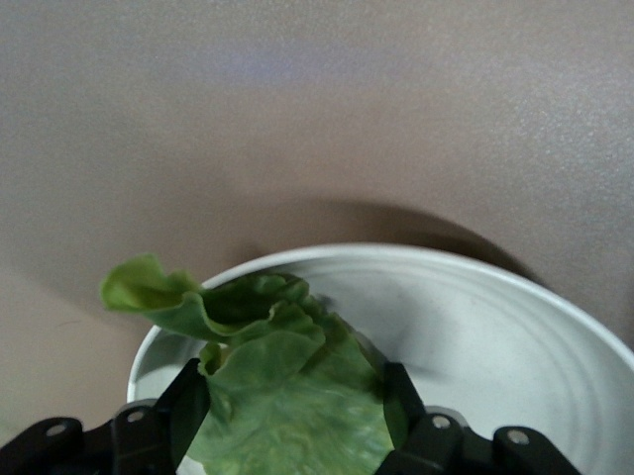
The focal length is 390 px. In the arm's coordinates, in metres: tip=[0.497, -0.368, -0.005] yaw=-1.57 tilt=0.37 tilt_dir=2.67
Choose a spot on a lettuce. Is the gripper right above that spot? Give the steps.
Lettuce: at (278, 386)
Going straight down, the gripper lands at: (296, 386)
Gap right in the image ≈ 0.002 m
Gap up in the image ≈ 0.028 m
Image right, in the arm's axes = (cos(yaw), sin(yaw)) = (cos(-1.57), sin(-1.57)) = (0.001, -1.000)
Image up, in the arm's axes = (-sin(yaw), cos(yaw)) = (1.000, 0.001)
Move = gap right × image right + gap up × image up = 0.002 × (0.001, -1.000) + 0.028 × (1.000, 0.001) = (0.028, -0.002) m
Target = tip + move = (0.497, -0.368) + (0.028, -0.002) = (0.525, -0.370) m
Length of the move = √(0.028² + (-0.002)²) = 0.028 m
Lined up (within 0.02 m)? 0.028 ≥ 0.02, so no
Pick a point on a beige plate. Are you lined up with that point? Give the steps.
Beige plate: at (494, 327)
Going straight down, the gripper lands at: (296, 386)
Gap right in the image ≈ 0.073 m
Gap up in the image ≈ 0.042 m
Image right, in the arm's axes = (cos(yaw), sin(yaw)) = (cos(-1.57), sin(-1.57)) = (0.001, -1.000)
Image up, in the arm's axes = (-sin(yaw), cos(yaw)) = (1.000, 0.001)
Move = gap right × image right + gap up × image up = 0.073 × (0.001, -1.000) + 0.042 × (1.000, 0.001) = (0.042, -0.073) m
Target = tip + move = (0.497, -0.368) + (0.042, -0.073) = (0.539, -0.441) m
Length of the move = √(0.042² + (-0.073)²) = 0.084 m
Lined up (within 0.02 m)? 0.084 ≥ 0.02, so no
